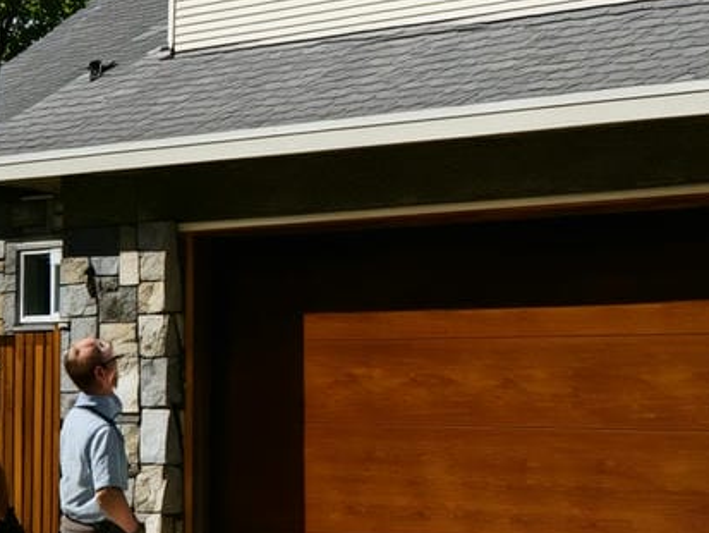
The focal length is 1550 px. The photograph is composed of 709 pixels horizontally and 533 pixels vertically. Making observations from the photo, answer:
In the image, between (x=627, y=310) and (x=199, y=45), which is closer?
(x=627, y=310)

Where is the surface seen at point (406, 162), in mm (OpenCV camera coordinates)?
(296, -594, 8928)

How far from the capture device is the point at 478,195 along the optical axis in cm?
867

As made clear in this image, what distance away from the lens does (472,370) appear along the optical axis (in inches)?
351

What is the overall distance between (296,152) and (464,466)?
2035 millimetres

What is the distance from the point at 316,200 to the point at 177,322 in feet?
3.92

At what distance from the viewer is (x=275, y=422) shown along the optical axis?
31.3ft

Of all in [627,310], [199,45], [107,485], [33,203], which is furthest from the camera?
[33,203]

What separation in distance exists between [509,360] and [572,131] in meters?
1.35

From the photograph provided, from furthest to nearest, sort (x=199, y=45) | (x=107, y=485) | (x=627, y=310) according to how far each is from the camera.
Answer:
(x=199, y=45)
(x=627, y=310)
(x=107, y=485)

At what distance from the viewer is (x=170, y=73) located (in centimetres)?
1059

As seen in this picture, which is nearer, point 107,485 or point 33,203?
point 107,485

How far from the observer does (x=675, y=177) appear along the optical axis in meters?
8.09

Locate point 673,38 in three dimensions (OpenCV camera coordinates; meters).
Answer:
(1.72, -1.22, 8.36)

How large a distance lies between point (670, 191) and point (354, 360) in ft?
7.40

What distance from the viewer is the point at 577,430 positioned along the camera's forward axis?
28.0ft

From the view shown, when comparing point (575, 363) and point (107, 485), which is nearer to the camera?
point (107, 485)

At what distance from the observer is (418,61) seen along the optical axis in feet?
30.4

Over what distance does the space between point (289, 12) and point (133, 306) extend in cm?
226

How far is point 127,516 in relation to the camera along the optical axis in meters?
6.29

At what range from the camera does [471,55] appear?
9100mm

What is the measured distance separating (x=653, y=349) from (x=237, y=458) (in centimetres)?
278

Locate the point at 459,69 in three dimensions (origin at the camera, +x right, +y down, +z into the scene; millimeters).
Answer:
(598, -1119, 8893)
